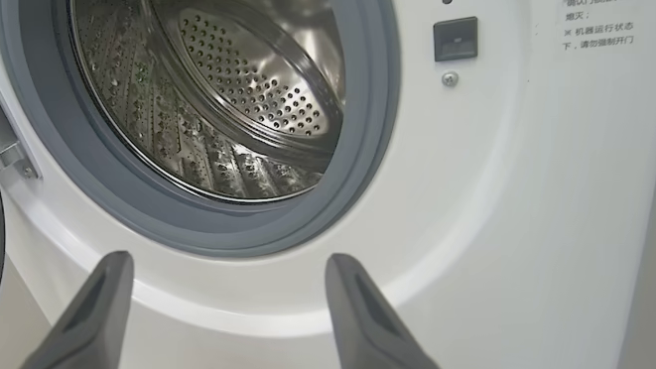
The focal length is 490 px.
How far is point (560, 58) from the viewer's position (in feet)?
0.843

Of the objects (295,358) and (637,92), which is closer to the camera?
(637,92)

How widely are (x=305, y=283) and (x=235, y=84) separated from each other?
36.0 centimetres

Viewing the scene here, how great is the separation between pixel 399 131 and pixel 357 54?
57 millimetres

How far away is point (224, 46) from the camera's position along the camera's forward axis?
0.650 metres

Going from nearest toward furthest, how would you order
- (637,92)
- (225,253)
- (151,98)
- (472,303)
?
(637,92) < (472,303) < (225,253) < (151,98)

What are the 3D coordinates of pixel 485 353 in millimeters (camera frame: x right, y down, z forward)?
(108, 120, 373)

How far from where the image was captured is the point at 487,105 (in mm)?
294

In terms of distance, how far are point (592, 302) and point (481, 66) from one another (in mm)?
157

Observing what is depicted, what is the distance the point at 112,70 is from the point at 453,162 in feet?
1.463

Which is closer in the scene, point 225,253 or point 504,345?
point 504,345

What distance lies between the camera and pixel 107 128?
0.452 metres

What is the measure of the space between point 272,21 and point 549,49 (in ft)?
1.424

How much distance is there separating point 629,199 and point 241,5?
1.590ft

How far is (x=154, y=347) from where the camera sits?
1.663 ft

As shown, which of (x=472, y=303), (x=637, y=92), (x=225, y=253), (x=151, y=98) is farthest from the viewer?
(x=151, y=98)

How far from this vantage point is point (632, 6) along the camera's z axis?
0.240m

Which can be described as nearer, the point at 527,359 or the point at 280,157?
the point at 527,359

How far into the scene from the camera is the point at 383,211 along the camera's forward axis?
1.169ft

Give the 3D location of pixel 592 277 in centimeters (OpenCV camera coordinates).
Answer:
(14.9, 5.4, 31.7)

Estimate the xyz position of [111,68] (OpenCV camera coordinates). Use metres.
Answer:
(-0.267, -0.145, 0.571)

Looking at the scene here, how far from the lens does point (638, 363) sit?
0.628 metres

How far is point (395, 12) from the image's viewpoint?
28.3 centimetres
